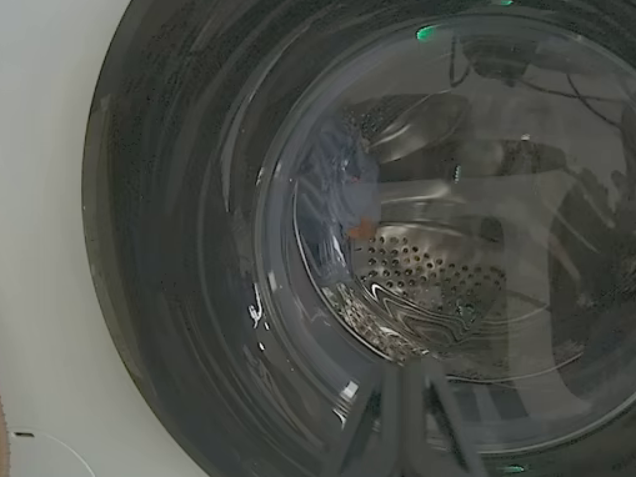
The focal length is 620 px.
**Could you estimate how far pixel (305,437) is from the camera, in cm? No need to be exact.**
42 centimetres

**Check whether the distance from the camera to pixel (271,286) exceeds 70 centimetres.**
no

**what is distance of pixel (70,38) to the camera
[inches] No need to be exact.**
15 inches

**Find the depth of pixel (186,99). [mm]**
348 millimetres

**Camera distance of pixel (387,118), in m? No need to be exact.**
0.37 metres

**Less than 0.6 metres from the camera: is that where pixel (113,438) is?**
yes

